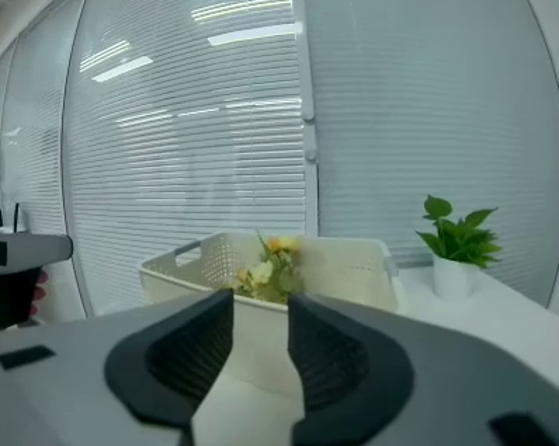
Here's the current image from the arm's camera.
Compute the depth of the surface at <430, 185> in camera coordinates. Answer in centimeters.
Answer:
About 53.2 centimeters.
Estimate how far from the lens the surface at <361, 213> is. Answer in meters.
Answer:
Roughly 0.575 meters from the viewpoint.
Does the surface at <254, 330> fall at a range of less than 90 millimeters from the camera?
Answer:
No.
